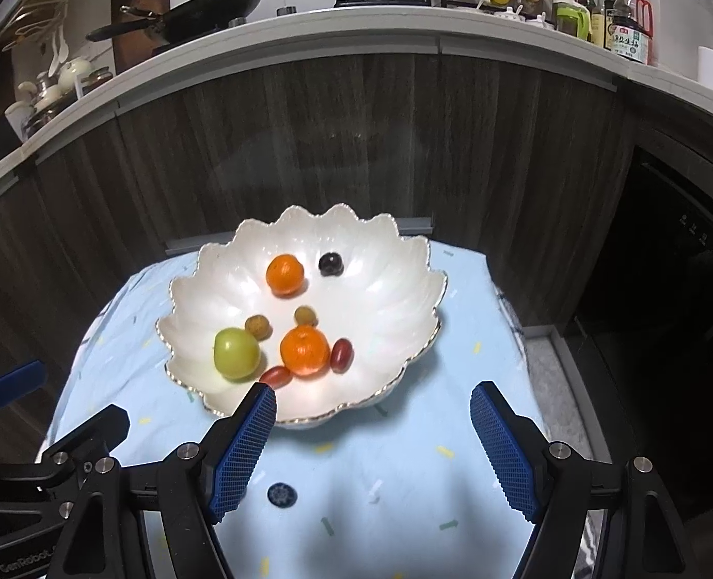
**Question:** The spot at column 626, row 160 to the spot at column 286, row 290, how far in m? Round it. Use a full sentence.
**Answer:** Taking depth into account, the spot at column 626, row 160 and the spot at column 286, row 290 are 0.65 m apart.

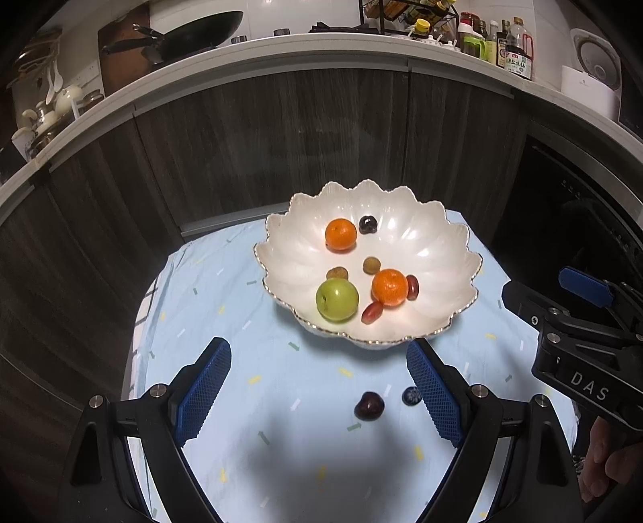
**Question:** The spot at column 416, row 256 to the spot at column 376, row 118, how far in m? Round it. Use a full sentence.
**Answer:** Taking depth into account, the spot at column 416, row 256 and the spot at column 376, row 118 are 0.32 m apart.

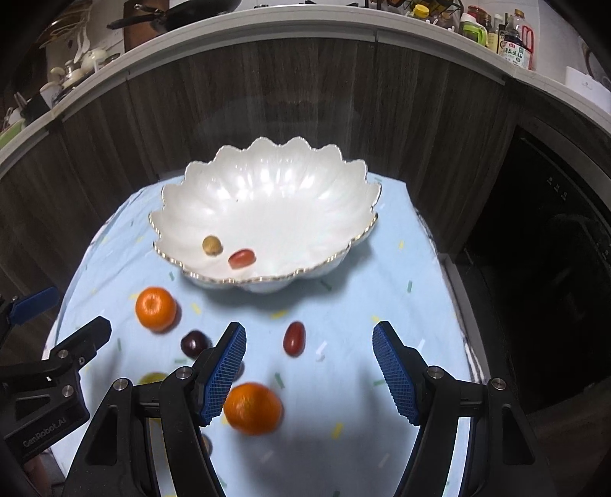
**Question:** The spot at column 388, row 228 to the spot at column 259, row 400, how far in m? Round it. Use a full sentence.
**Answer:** Taking depth into account, the spot at column 388, row 228 and the spot at column 259, row 400 are 0.26 m apart.

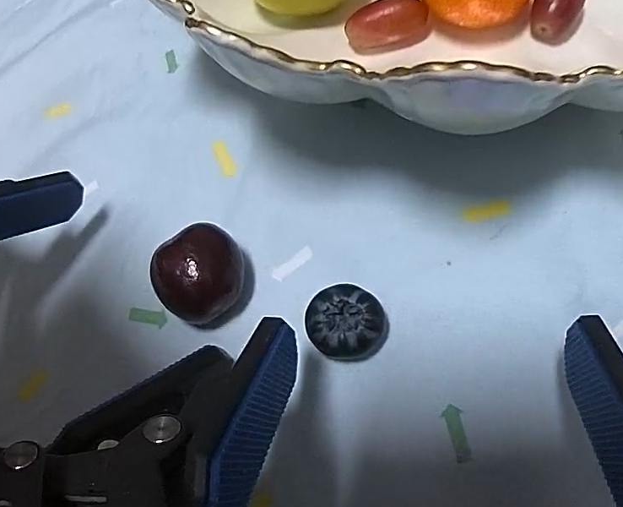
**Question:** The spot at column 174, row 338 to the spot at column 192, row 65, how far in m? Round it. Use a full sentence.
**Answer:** Taking depth into account, the spot at column 174, row 338 and the spot at column 192, row 65 are 0.12 m apart.

